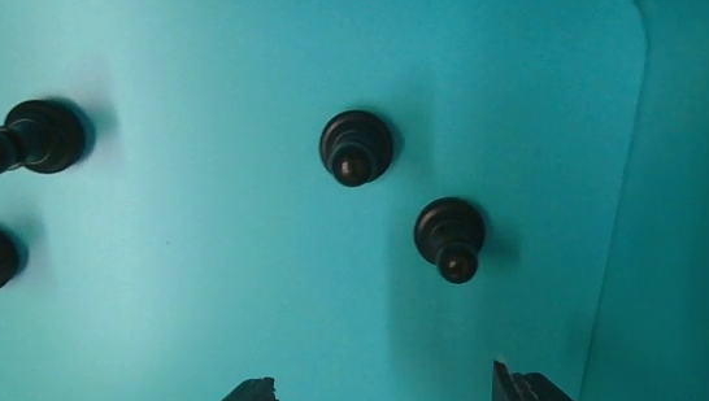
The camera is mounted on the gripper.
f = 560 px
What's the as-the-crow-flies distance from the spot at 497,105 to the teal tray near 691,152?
Going straight from the spot at 497,105 to the teal tray near 691,152 covers 3.9 centimetres.
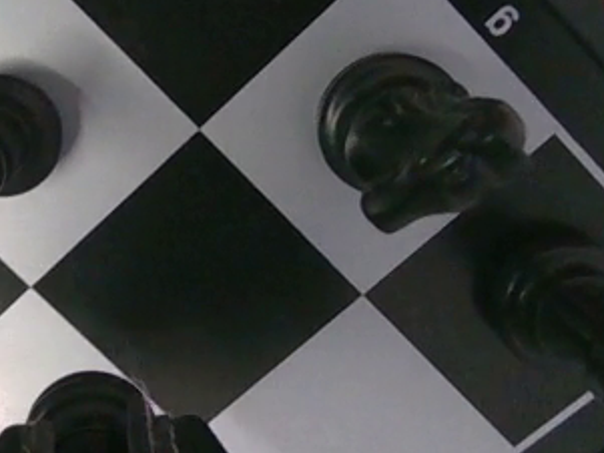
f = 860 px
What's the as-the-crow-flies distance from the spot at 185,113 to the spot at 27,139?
Going straight from the spot at 185,113 to the spot at 27,139 covers 2.2 centimetres.
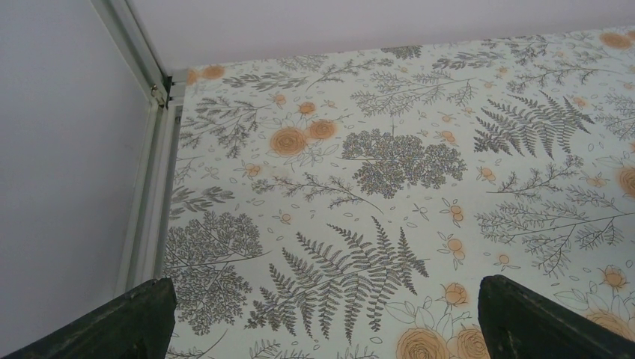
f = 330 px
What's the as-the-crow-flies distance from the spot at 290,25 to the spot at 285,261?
Going straight from the spot at 290,25 to the spot at 285,261 covers 30.6 centimetres.
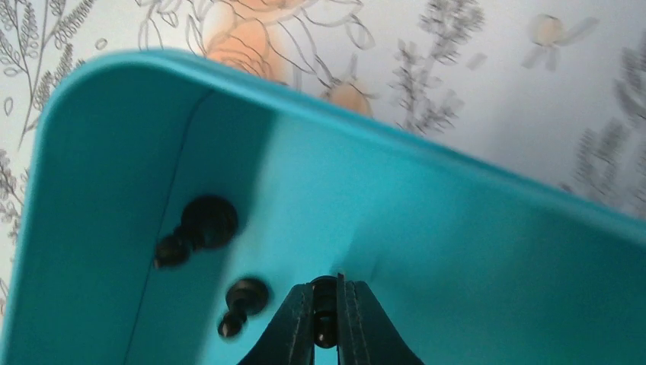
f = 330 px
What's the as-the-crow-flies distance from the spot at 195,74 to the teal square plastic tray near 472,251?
Going straight from the spot at 195,74 to the teal square plastic tray near 472,251 covers 10.1 centimetres.
